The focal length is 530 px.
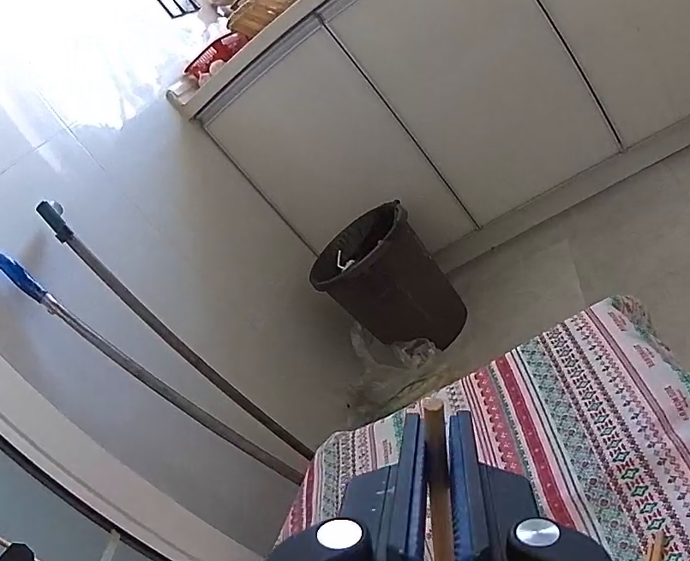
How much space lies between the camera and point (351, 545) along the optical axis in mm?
76

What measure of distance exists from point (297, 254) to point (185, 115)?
1.486ft

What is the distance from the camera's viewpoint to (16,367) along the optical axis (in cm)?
62.9

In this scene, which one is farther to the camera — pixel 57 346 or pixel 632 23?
pixel 632 23

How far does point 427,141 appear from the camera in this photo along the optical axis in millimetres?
1158

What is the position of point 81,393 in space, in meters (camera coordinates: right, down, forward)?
(-0.396, 0.158, 0.698)

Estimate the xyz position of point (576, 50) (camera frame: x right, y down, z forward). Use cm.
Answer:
(46.8, -49.5, 96.1)

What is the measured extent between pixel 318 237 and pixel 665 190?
85.7 cm

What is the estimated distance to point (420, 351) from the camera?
108.5 cm

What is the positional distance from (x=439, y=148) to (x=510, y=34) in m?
0.309

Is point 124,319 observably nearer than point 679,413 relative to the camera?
No

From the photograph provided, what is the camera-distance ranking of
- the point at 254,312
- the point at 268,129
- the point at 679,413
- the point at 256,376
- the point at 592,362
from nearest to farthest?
the point at 679,413 → the point at 592,362 → the point at 256,376 → the point at 254,312 → the point at 268,129

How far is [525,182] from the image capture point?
1.168m

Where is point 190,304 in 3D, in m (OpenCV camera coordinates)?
(-0.297, 0.042, 0.981)

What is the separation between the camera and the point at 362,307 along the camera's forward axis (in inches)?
44.01

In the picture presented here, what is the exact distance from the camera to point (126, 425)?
28.96 inches

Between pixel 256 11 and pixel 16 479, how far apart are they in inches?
43.11

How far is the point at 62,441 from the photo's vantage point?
546 mm

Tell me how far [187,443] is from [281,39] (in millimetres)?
841

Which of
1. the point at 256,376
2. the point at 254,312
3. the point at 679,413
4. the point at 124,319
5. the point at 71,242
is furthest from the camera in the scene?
the point at 254,312

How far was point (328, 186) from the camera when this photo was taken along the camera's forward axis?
50.22 inches

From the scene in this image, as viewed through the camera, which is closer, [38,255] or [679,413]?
[679,413]

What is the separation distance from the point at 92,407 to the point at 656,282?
97.2cm
